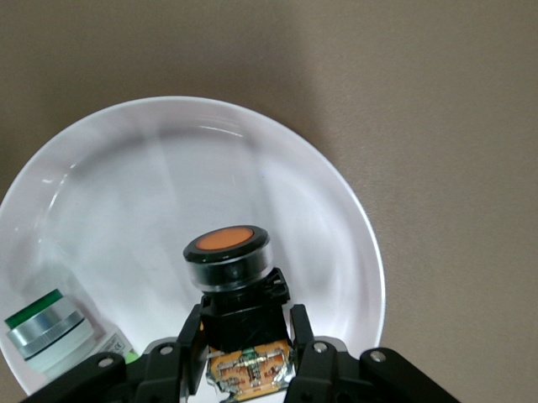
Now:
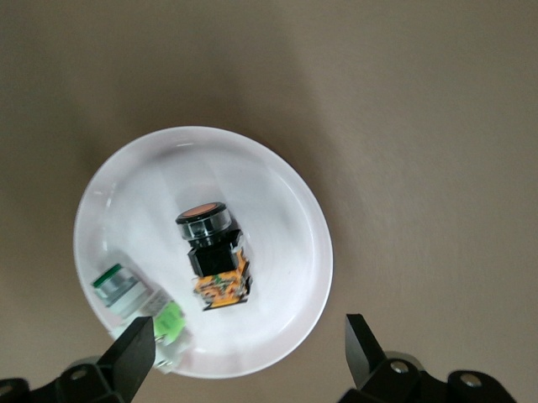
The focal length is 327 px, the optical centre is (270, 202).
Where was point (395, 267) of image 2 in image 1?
[453, 339]
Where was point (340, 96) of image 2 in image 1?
[425, 95]
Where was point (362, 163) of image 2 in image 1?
[437, 193]
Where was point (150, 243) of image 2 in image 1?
[113, 263]
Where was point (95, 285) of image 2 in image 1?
[11, 322]
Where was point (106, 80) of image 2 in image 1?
[83, 9]
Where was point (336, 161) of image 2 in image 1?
[402, 185]
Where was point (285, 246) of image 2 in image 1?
[312, 293]
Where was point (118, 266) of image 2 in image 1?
[56, 294]
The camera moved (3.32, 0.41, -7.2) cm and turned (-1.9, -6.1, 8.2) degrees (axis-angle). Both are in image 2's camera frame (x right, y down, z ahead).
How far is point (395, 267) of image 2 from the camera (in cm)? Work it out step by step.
Same point in image 1: (453, 339)
Lens distortion: small
With the camera's turn undone = (453, 339) rotated by (1.9, 6.1, -8.2) degrees = (518, 304)
Shift in x = 518 - 395 = 123 px
Pixels from centre = 518 - 270 = 248 px
Depth = (focal length * move right - pixels from centre * move ahead) / shift = (327 * 3.32 - 248 * (-7.2)) / 123 = (1085.64 - (-1785.6)) / 123 = 2871.24 / 123 = 23.3 cm
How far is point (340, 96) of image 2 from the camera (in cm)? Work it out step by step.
Same point in image 1: (425, 95)
Lens distortion: small
With the camera's turn undone = (425, 95) rotated by (1.9, 6.1, -8.2) degrees = (453, 51)
Shift in x = 453 - 340 = 113 px
Pixels from centre = 453 - 270 = 183 px
Depth = (focal length * move right - pixels from centre * move ahead) / shift = (327 * 3.32 - 183 * (-7.2)) / 113 = (1085.64 - (-1317.6)) / 113 = 2403.24 / 113 = 21.3 cm
